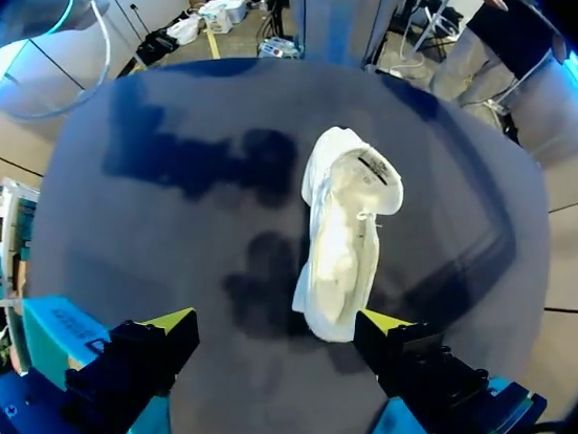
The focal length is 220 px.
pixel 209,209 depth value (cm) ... 33.8
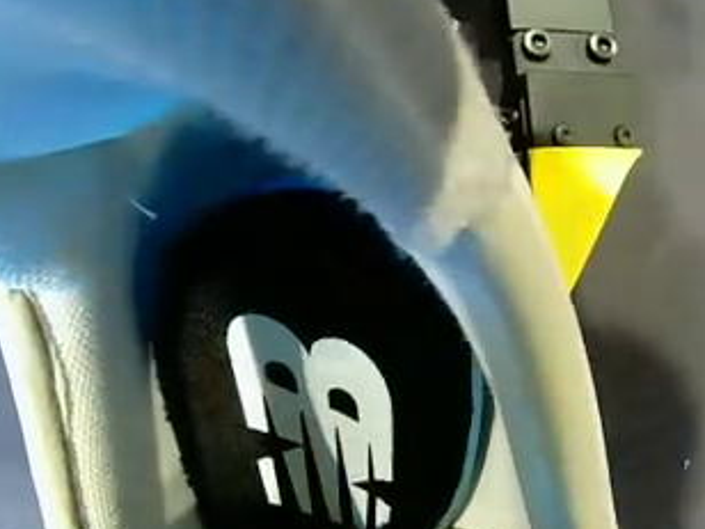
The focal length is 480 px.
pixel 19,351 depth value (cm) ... 6.5
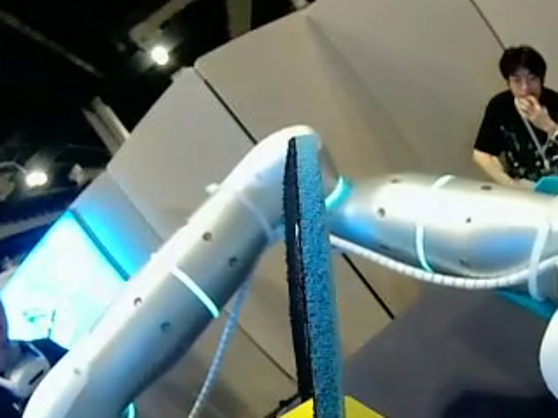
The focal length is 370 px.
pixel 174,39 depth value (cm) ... 468.3
